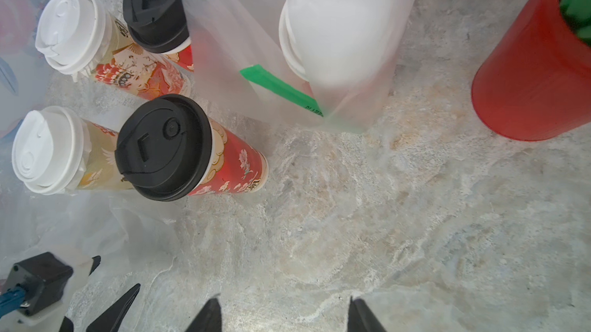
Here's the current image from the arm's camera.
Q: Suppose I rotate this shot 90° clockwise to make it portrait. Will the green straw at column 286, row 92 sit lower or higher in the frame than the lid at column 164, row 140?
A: lower
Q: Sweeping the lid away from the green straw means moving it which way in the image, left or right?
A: left
